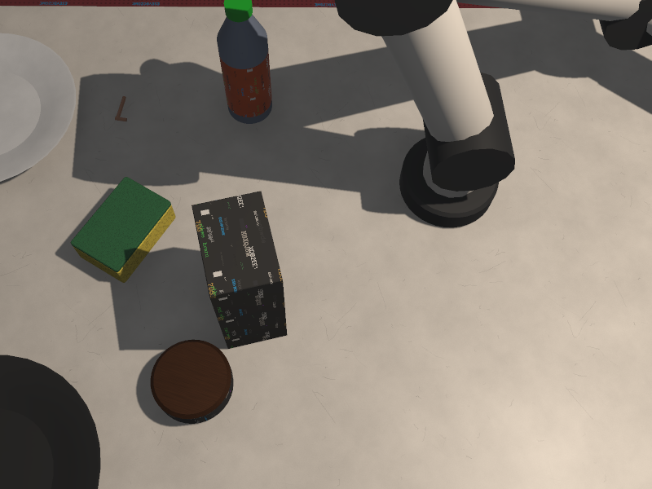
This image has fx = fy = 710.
Operator: I'm wondering how far the bottle @ (244, 63) is from pixel (121, 46).
Robot: Best guess: 0.251 meters.
Operator: How far is the can @ (191, 381) from me, looking through this camera?
Robot: I'd say 0.743 meters.
Operator: Which is closer to the camera if you compare the box @ (241, 268) and the sponge @ (124, 229)?
Robot: The box sits closer.
Operator: More than 2 meters between the camera and pixel (121, 46)?
Robot: Nope
Operator: Give me the difference in range between the bottle @ (244, 63) and pixel (281, 303), the first being farther.
Robot: Approximately 0.105 meters.
Operator: How far away from the viewer does pixel (266, 50) sit?
Robot: Estimated at 0.818 meters.
Operator: How far does the camera sit from pixel (270, 163)?
Robot: 0.895 meters from the camera.
